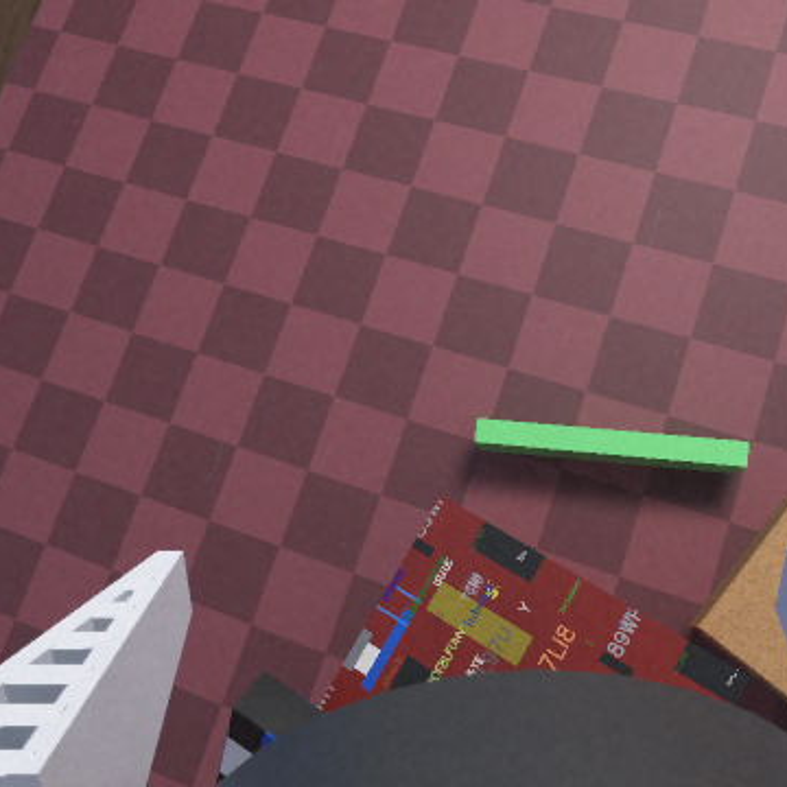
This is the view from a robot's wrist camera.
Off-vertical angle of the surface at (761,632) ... 90 degrees
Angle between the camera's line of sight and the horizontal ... 74 degrees
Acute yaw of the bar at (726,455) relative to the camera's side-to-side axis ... 7 degrees
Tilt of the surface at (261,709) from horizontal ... 44 degrees
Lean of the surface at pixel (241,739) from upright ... 45 degrees
